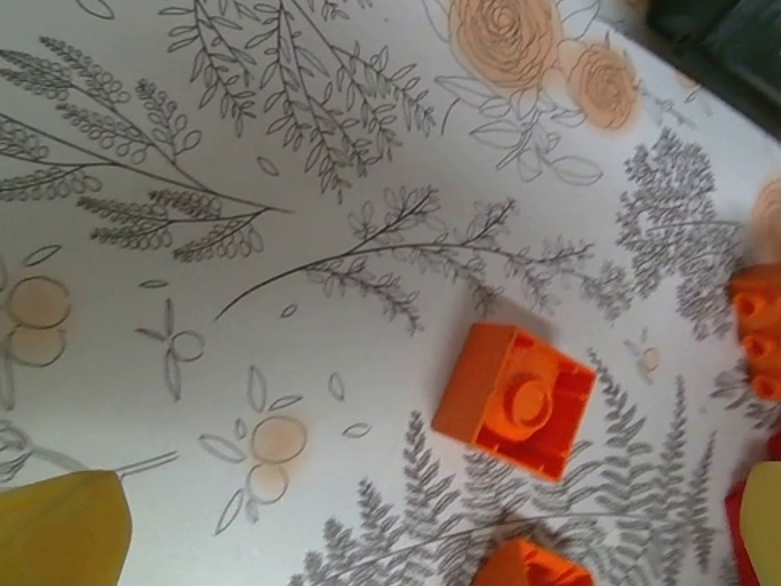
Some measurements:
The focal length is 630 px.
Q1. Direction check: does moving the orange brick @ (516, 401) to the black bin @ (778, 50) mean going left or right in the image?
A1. Right

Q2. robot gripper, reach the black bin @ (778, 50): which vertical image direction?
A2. Up

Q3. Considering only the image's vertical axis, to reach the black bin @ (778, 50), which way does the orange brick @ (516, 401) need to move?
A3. Up

